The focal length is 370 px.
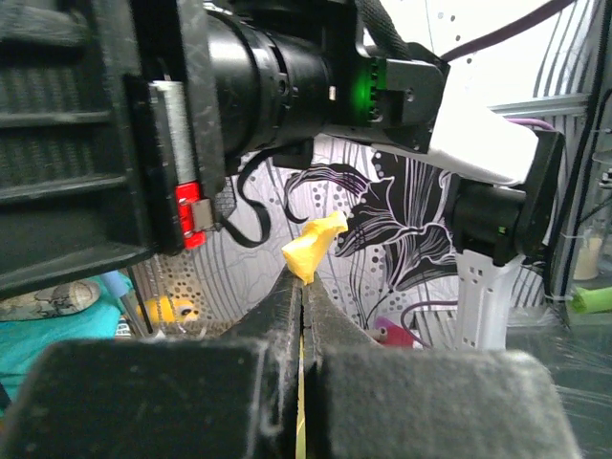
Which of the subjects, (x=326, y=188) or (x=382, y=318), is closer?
(x=326, y=188)

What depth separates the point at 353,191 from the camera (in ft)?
2.543

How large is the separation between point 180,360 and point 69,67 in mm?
84

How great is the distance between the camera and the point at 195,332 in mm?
918

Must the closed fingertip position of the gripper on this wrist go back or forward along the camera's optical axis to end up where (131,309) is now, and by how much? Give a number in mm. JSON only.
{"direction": "forward", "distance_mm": 421}

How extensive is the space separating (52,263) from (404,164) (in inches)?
28.02

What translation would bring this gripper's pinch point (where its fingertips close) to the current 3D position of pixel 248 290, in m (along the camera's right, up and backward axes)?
(-0.139, -0.118, -0.763)

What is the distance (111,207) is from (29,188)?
0.064 feet

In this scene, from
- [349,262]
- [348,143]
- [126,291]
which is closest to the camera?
[126,291]

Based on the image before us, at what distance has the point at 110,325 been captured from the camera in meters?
0.534

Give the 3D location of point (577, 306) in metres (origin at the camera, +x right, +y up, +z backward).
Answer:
(0.582, -0.152, -0.789)

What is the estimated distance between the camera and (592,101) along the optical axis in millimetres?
642

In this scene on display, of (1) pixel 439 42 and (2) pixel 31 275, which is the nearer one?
(2) pixel 31 275

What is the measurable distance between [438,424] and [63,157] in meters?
0.096

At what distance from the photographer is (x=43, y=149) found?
0.084 meters

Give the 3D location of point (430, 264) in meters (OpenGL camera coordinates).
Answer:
(0.277, -0.064, -0.825)

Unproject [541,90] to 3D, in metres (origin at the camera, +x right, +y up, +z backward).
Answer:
(0.413, 0.254, -0.644)

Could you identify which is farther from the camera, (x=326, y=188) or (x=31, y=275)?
(x=326, y=188)

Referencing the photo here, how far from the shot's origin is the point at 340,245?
832 mm

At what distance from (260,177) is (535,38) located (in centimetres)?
54.5

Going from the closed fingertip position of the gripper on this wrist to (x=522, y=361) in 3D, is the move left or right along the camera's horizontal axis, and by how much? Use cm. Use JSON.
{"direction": "right", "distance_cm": 2.2}

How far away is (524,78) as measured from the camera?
0.639m

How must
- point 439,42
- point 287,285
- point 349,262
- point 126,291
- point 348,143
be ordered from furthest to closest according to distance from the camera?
point 349,262, point 348,143, point 439,42, point 126,291, point 287,285

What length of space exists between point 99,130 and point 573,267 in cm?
92.8

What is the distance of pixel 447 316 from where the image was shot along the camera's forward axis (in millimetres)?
865

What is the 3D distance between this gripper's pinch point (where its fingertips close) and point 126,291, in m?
0.499

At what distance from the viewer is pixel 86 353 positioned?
0.035 m
